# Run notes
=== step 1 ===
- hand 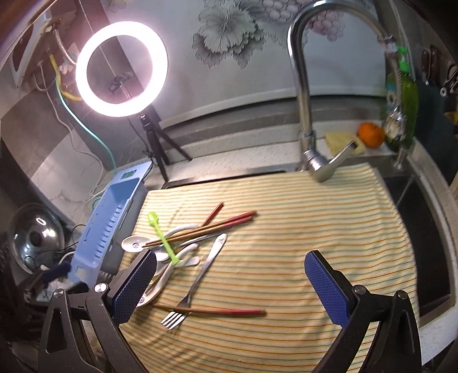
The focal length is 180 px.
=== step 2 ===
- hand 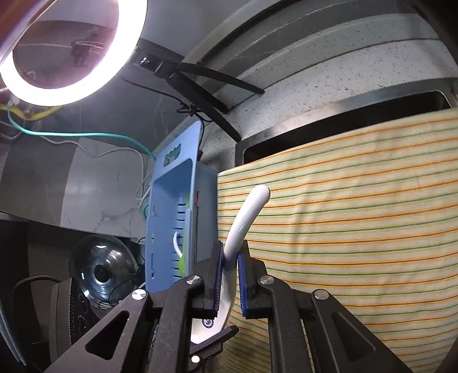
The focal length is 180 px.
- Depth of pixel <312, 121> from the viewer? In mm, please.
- The camera is 198 millimetres from pixel <312, 121>.
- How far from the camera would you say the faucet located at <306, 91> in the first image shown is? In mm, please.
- About 224 millimetres from the camera.
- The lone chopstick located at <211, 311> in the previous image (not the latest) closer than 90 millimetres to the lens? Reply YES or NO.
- NO.
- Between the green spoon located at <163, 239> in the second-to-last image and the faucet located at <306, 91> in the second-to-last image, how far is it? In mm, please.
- I get 352 millimetres.
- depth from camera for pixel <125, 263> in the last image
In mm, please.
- That's 567 millimetres.
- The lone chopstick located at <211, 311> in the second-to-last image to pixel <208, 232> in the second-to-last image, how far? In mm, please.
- I'd say 132 millimetres.
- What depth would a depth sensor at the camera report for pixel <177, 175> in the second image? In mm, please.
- Close to 307 millimetres.
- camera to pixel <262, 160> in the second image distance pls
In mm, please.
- Close to 202 millimetres.
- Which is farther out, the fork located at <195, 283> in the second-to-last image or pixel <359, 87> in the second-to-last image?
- Pixel <359, 87> in the second-to-last image is the more distant one.
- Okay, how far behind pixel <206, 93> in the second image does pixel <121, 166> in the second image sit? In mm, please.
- The gap is 228 millimetres.
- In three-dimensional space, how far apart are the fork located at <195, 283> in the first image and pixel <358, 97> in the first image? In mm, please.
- Roughly 616 millimetres.
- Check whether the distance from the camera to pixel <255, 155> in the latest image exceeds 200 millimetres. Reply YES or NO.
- YES.
